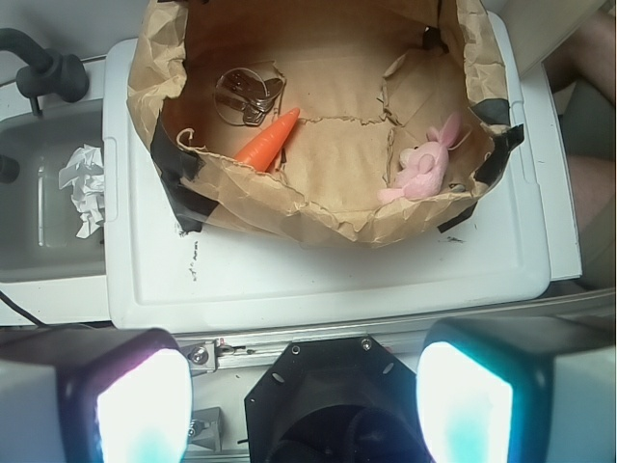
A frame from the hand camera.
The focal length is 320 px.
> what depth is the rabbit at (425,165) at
256 mm
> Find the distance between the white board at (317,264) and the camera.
291 mm
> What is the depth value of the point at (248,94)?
302 mm
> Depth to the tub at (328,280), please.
290 mm
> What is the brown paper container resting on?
A white plastic surface beside a sink
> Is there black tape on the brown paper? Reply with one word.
Yes
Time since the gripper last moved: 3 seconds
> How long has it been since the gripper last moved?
It has been 3 seconds since the gripper last moved.
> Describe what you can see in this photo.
An open brown paper container patched with black tape sits on a white surface, holding an orange carrot, a pink plush rabbit and a small clear or shiny item. To the left is a grey sink with a dark faucet and some crumpled white paper. Parts of the gripper, with two brightly glowing areas, fill the bottom of the view.
